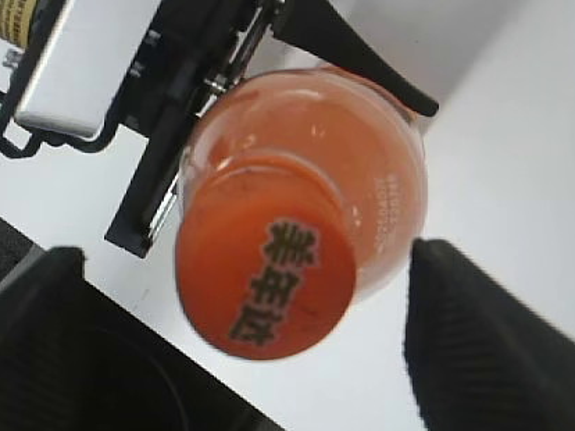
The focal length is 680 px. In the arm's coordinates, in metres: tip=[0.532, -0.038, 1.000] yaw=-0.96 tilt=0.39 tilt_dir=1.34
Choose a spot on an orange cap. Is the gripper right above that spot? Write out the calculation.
Orange cap: at (265, 253)
Going straight down, the gripper lands at: (248, 295)
Offset right in the picture ≈ 0.005 m
Offset up in the picture ≈ 0.011 m
Picture right, in the arm's axes = (cos(yaw), sin(yaw)) = (cos(-0.96), sin(-0.96)) = (0.574, -0.819)
Picture up, in the arm's axes = (-sin(yaw), cos(yaw)) = (0.819, 0.574)
Move = offset right * picture right + offset up * picture up = 0.005 * (0.574, -0.819) + 0.011 * (0.819, 0.574) = (0.012, 0.002) m
Target = tip + move = (0.532, -0.038) + (0.012, 0.002) = (0.544, -0.036) m
Length of the move = sqrt(0.012^2 + 0.002^2) = 0.012 m
Lined up (within 0.02 m)? 0.012 < 0.02, so yes
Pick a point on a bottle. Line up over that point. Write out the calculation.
Bottle: at (304, 181)
Going straight down, the gripper lands at: (248, 295)
Offset right in the picture ≈ 0.010 m
Offset up in the picture ≈ 0.022 m
Picture right, in the arm's axes = (cos(yaw), sin(yaw)) = (cos(-0.96), sin(-0.96)) = (0.574, -0.819)
Picture up, in the arm's axes = (-sin(yaw), cos(yaw)) = (0.819, 0.574)
Move = offset right * picture right + offset up * picture up = 0.010 * (0.574, -0.819) + 0.022 * (0.819, 0.574) = (0.024, 0.004) m
Target = tip + move = (0.532, -0.038) + (0.024, 0.004) = (0.556, -0.034) m
Length of the move = sqrt(0.024^2 + 0.004^2) = 0.024 m
Lined up before the move (within 0.02 m)? 0.024 >= 0.02, so no
